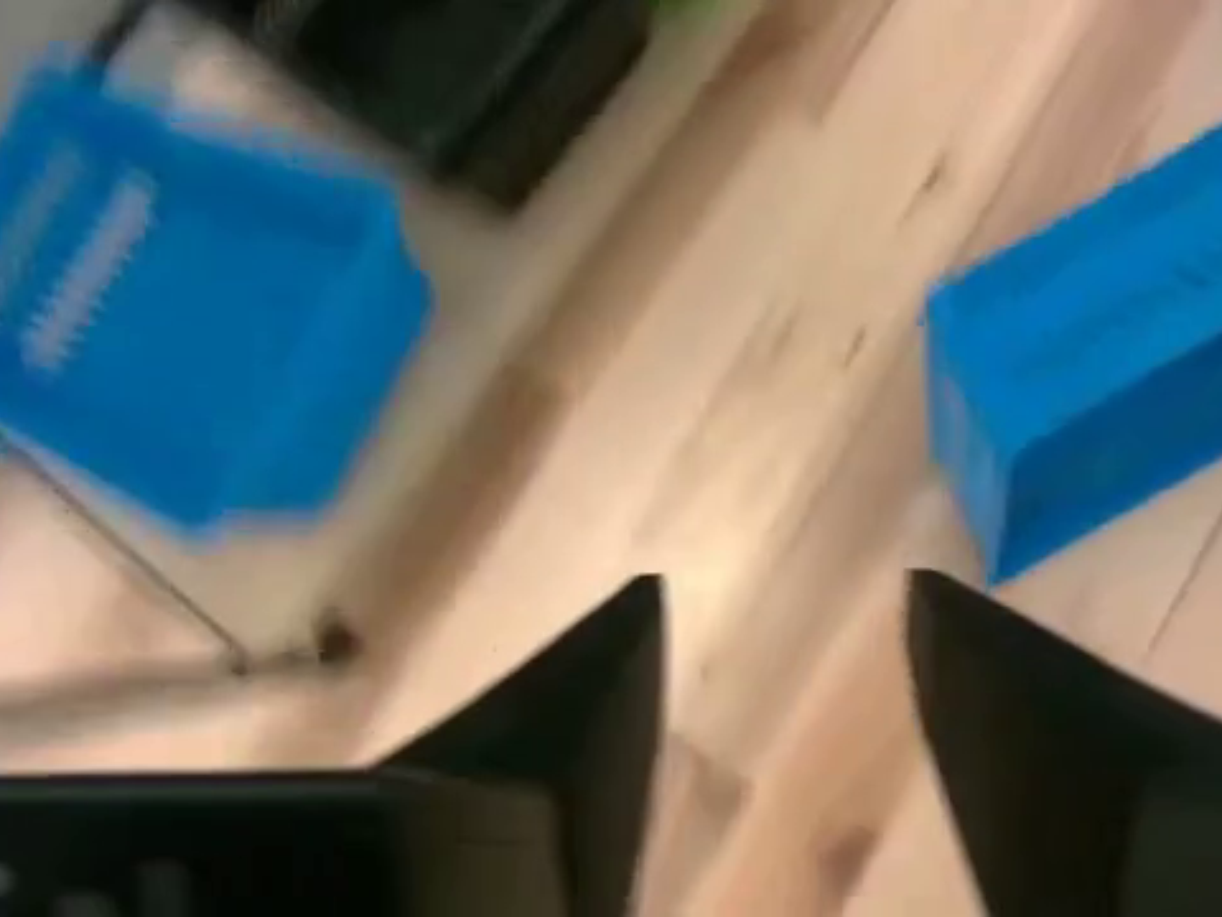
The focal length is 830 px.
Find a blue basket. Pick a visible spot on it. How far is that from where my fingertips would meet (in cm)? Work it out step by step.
Where the fingertips would meet: at (784, 611), depth ~ 11.0 cm
Blue basket: at (159, 314), depth ~ 29.3 cm
Ahead = object depth - fingertip depth = 29.3 - 11.0 = 18.3 cm
Right of the fingertips ~ -20.7 cm
Down from the fingertips ~ -7.4 cm
Total distance = sqrt(ahead**2 + right**2 + down**2) = sqrt(18.3**2 + (-20.7)**2 + (-7.4)**2) = 28.6 cm
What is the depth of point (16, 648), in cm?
34.7
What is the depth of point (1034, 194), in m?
0.320
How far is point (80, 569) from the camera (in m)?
0.349
